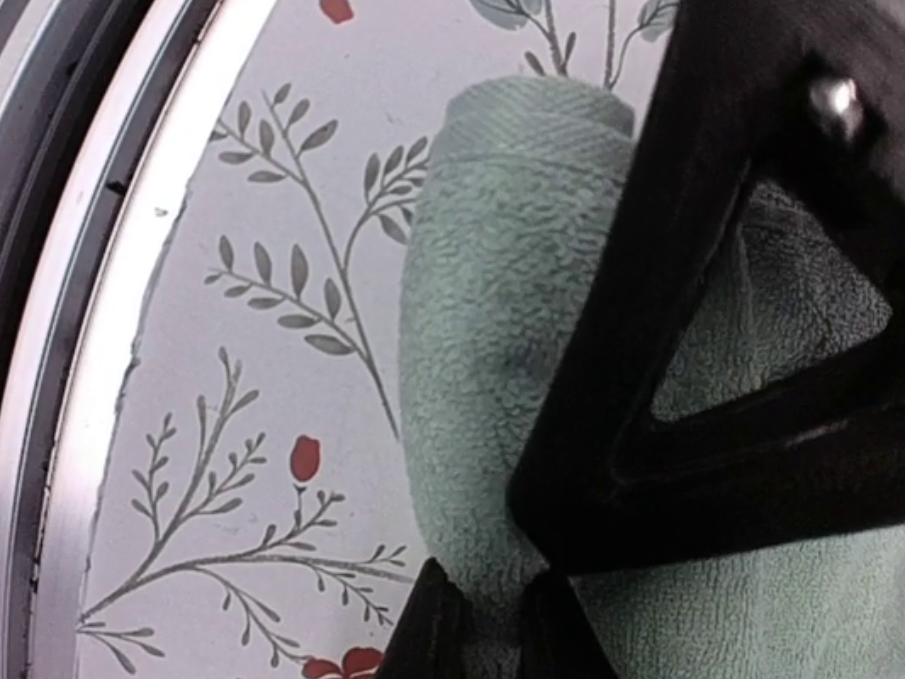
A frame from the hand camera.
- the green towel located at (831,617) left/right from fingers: 84 millimetres right
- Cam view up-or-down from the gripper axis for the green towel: down
